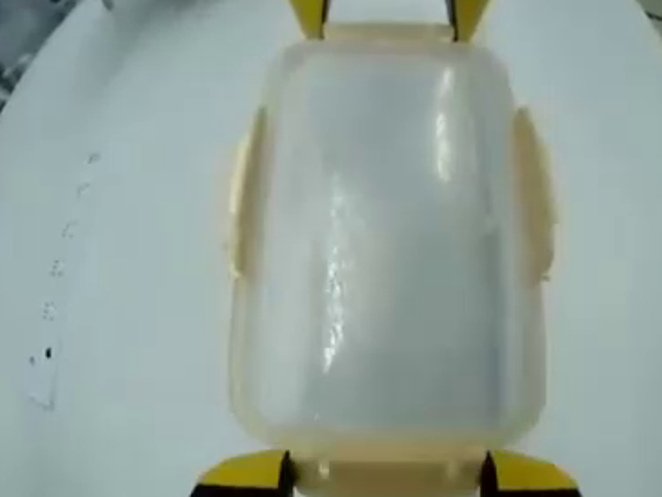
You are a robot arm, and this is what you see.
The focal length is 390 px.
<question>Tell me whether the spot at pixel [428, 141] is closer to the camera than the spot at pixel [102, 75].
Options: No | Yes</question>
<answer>Yes</answer>
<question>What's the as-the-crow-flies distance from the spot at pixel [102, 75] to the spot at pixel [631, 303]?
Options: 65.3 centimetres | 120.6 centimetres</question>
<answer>65.3 centimetres</answer>
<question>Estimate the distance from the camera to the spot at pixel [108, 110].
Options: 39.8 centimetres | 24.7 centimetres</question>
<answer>39.8 centimetres</answer>
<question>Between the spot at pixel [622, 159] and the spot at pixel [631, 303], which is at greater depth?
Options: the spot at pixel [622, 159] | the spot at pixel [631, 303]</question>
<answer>the spot at pixel [622, 159]</answer>
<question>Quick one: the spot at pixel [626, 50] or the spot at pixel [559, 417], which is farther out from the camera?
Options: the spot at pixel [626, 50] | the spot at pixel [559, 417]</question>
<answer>the spot at pixel [626, 50]</answer>
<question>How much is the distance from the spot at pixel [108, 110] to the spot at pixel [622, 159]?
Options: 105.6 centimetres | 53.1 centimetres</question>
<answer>53.1 centimetres</answer>
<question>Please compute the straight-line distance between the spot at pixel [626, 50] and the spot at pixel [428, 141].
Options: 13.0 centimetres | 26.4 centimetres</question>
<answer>26.4 centimetres</answer>
